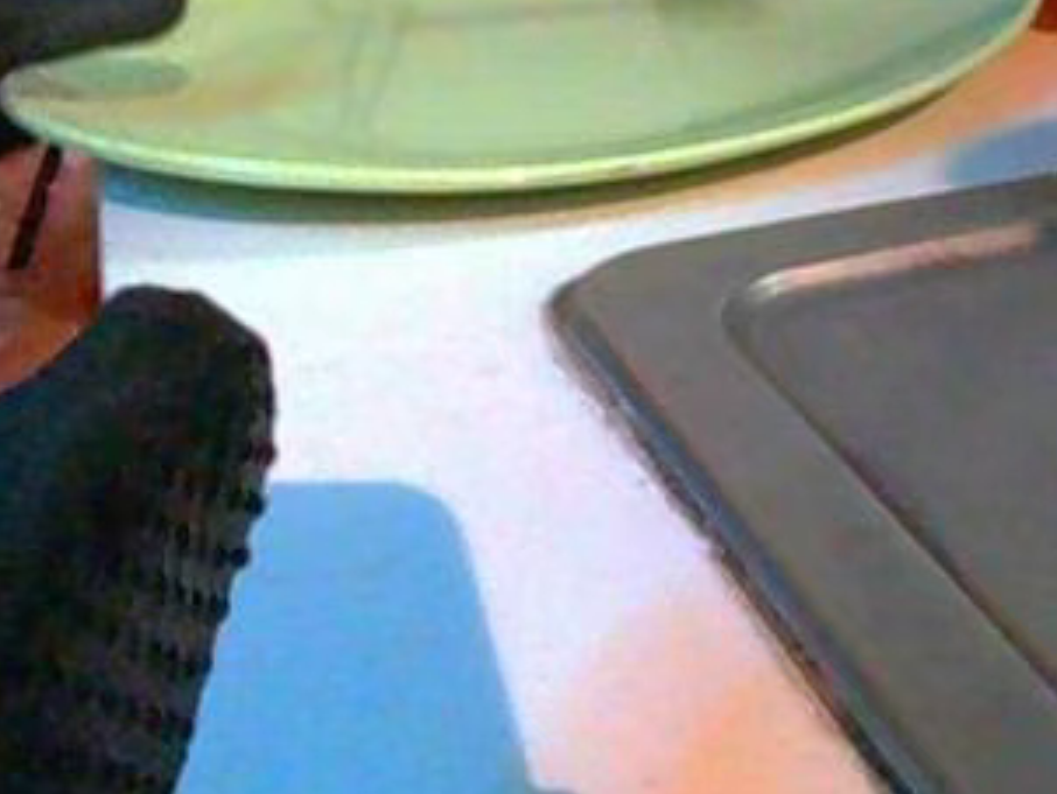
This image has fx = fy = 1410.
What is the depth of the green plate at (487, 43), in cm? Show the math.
Real size ≈ 19.5 cm
Endpoints: (148, 43), (1002, 43)
Size in the image = 1002 - 148 = 854 px
Distance = focal length * real size / size in the image = 1410 * 19.5 / 854 = 32.2 cm
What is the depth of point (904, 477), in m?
0.168
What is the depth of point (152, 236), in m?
0.261
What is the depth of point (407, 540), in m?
0.172
